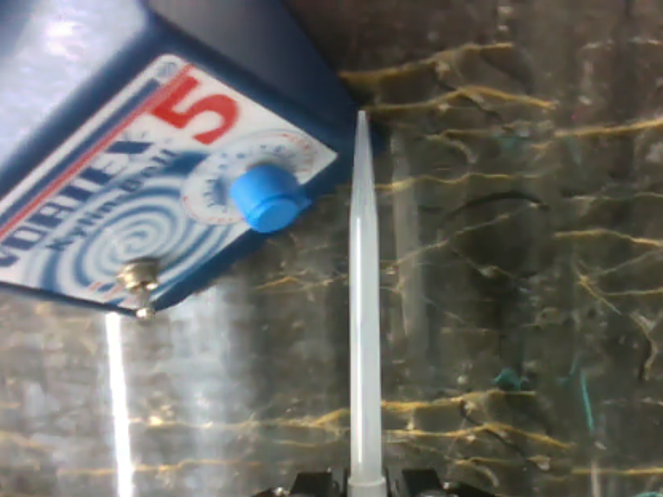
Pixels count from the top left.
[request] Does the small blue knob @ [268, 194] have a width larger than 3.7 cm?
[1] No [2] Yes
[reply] 1
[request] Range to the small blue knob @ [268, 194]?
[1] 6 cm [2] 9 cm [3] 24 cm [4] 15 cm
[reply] 3
